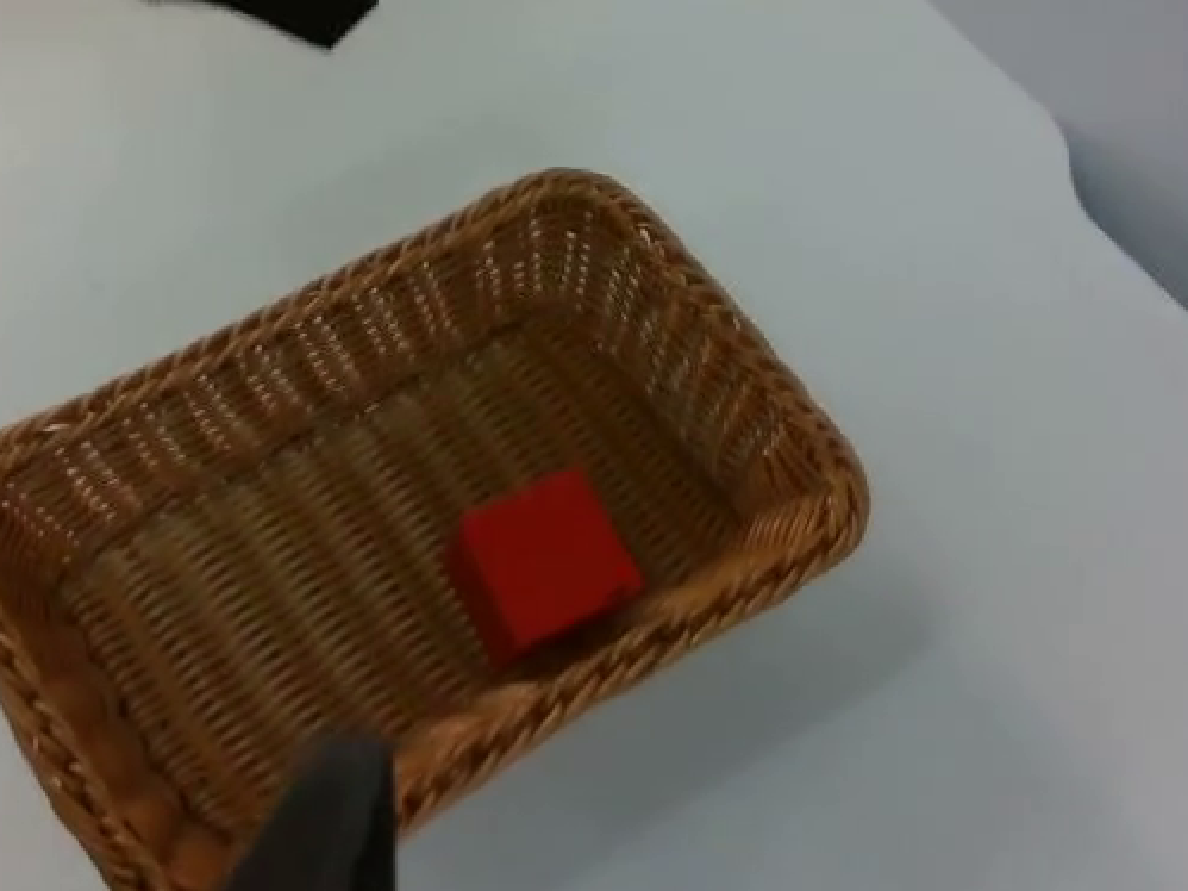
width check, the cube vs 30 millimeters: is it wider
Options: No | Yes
Yes
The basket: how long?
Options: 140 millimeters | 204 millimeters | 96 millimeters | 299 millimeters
299 millimeters
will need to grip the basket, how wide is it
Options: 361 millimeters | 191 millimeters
191 millimeters
